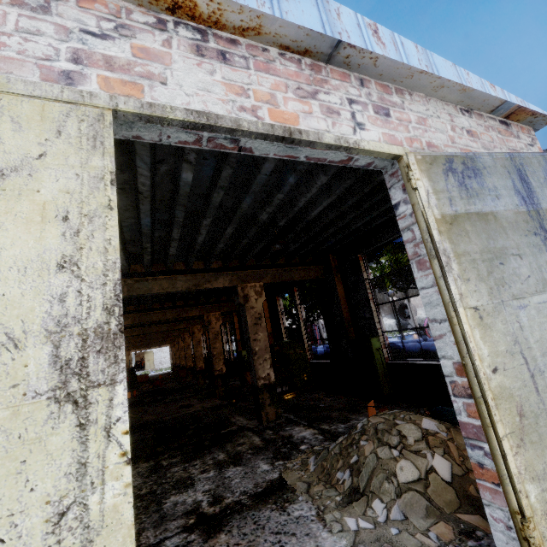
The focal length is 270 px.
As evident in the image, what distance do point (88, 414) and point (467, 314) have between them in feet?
9.78

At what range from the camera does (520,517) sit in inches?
87.0

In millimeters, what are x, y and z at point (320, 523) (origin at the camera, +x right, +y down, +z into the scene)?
(567, 2989, 3270)

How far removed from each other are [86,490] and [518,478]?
122 inches

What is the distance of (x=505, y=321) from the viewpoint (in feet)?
8.59

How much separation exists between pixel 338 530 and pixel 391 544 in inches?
23.4

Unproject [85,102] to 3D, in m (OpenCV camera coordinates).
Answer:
(-1.21, -1.10, 1.75)

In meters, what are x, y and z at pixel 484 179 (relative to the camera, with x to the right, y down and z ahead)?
(2.37, -1.05, 3.07)

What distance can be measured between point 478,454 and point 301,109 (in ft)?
11.6

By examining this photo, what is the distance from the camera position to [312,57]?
2.80 m

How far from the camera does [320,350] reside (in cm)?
1441

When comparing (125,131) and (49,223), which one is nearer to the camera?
(49,223)

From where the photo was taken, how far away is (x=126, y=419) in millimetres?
1381

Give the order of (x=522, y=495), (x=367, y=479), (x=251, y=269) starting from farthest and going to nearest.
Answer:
(x=251, y=269), (x=367, y=479), (x=522, y=495)

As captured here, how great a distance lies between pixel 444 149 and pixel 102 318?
3.96 m

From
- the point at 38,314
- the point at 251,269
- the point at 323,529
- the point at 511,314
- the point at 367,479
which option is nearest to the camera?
the point at 38,314

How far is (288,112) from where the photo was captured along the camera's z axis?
2.46 m

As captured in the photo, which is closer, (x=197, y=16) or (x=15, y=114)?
(x=15, y=114)

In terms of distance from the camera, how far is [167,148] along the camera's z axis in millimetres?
3336

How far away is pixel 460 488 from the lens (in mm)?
3303

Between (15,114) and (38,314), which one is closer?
(38,314)

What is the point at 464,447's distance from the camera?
3797 millimetres

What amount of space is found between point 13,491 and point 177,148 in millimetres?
3306
